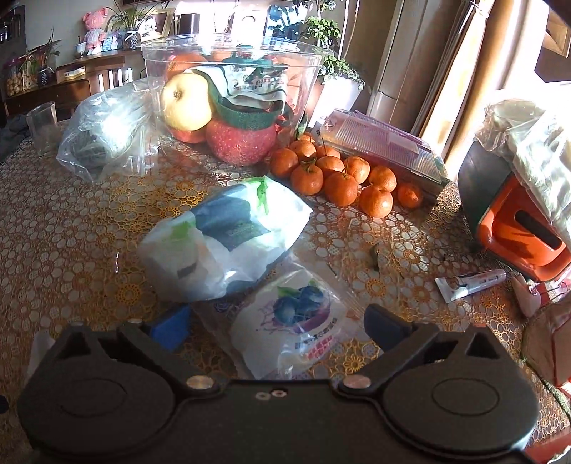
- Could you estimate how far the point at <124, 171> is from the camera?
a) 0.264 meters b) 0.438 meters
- a
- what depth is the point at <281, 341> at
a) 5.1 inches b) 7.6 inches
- a
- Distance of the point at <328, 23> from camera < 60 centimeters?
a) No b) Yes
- a
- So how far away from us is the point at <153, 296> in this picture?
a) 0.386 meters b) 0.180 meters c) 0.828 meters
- b
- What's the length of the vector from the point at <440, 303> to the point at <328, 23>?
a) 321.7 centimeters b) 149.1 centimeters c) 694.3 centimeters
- b
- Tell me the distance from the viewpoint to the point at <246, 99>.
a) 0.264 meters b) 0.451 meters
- a
